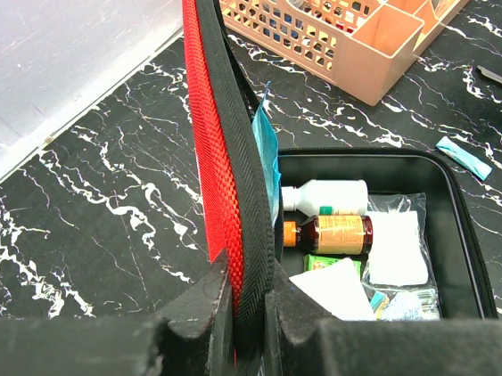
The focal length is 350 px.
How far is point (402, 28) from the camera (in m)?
0.471
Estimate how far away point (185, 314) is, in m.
0.083
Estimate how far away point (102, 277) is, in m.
0.427
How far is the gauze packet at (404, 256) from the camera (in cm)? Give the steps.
Physical size: about 6.9 cm
Edge pixels: (367, 260), (428, 254)
Apparent size = sqrt((428 - 367)^2 + (260 - 254)^2) = 61 px
Distance from the camera = focal length * physical size / apparent size = 350 * 6.9 / 61 = 39.6 cm
